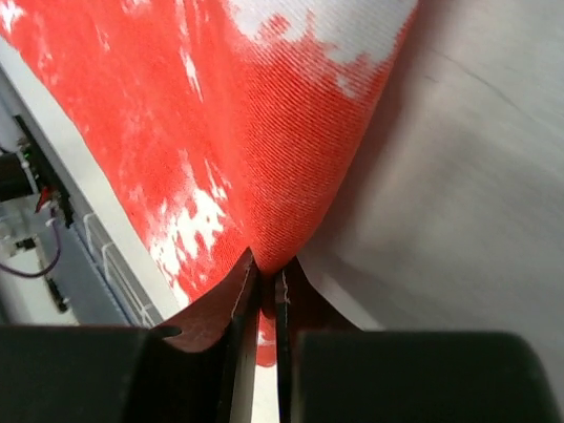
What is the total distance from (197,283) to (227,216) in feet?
0.139

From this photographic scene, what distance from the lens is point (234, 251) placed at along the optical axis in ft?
0.505

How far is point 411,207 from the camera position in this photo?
0.111 m

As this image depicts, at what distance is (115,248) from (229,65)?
0.365 meters

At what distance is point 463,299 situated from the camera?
0.108m

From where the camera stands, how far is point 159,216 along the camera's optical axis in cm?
19.2

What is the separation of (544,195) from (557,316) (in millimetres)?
28

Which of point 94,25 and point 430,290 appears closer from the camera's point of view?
point 430,290

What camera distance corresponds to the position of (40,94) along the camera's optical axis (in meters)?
0.441

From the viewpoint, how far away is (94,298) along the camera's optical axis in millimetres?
615

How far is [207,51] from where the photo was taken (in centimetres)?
12.0

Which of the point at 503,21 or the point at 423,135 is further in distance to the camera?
the point at 423,135

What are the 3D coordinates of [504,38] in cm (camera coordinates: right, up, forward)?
(4.4, 3.4, 8.0)

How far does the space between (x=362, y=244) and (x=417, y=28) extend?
65 millimetres

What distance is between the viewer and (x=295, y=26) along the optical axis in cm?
8.5

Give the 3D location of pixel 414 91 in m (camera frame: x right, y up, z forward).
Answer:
(0.032, 0.029, 0.099)

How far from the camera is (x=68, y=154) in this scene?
424 millimetres

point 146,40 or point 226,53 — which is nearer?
point 226,53

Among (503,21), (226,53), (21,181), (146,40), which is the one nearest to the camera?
(503,21)

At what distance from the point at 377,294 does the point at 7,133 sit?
0.851 m

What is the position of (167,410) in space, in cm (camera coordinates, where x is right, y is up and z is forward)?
(-1.4, -2.5, 5.2)

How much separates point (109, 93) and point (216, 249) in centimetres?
10.7

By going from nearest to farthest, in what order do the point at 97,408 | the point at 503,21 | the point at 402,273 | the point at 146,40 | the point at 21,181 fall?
the point at 97,408 < the point at 503,21 < the point at 402,273 < the point at 146,40 < the point at 21,181
